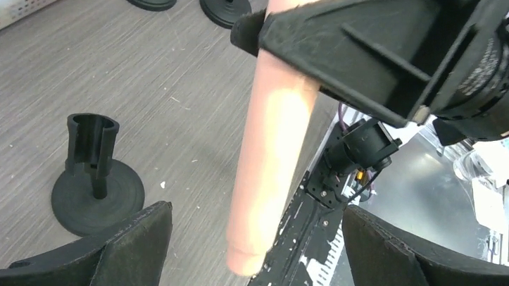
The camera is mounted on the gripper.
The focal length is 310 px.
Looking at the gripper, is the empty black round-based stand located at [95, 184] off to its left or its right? left
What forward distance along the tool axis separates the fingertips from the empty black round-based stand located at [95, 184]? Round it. about 5 inches
